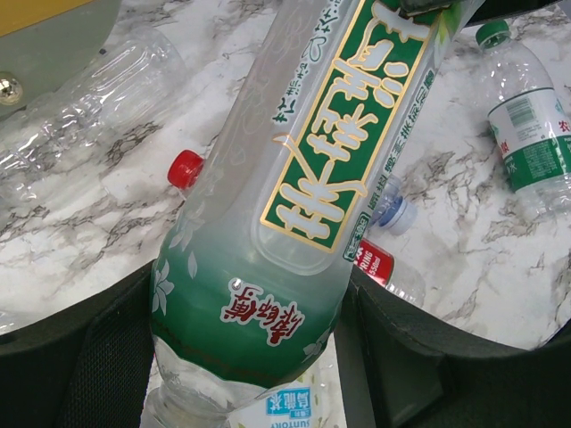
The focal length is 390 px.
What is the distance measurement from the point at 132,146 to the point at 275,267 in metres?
0.290

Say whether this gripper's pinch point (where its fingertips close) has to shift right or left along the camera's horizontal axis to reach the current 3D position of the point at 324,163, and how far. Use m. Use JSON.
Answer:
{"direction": "right", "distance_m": 0.025}

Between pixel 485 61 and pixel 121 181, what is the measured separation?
41.5 cm

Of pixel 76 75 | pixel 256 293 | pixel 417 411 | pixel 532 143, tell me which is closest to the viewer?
pixel 417 411

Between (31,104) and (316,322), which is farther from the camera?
(31,104)

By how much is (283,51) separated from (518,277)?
393mm

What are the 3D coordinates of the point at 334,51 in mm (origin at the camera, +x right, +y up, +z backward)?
(13, 43, -104)

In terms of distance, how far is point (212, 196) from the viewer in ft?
0.356

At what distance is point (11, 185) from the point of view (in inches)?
11.95

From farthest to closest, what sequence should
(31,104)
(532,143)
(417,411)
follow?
1. (532,143)
2. (31,104)
3. (417,411)

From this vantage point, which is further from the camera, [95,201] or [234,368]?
[95,201]

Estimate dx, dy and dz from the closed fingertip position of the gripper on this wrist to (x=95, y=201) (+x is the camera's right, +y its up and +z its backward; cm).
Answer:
(-14.8, 3.1, -17.4)

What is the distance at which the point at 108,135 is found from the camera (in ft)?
1.115

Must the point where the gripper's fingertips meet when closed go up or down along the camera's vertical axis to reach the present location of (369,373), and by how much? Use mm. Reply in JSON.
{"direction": "down", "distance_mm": 18}

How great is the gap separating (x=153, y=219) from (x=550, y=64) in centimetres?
52.5

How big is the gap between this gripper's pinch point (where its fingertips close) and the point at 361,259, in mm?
169

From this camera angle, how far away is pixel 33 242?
30.1cm

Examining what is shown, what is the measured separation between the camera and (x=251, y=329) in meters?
0.099

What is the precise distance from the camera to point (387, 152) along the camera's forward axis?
0.106 m

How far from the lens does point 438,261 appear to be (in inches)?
15.29

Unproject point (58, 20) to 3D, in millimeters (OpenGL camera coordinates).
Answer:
(-161, 137, -265)

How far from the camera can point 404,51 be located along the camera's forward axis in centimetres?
10.6

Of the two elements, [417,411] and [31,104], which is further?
[31,104]

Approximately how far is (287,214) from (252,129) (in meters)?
0.028

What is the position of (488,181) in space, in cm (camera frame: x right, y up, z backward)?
(22.1, 3.5, -43.2)

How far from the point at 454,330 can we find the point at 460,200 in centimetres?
36.6

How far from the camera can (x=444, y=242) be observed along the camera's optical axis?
1.300 feet
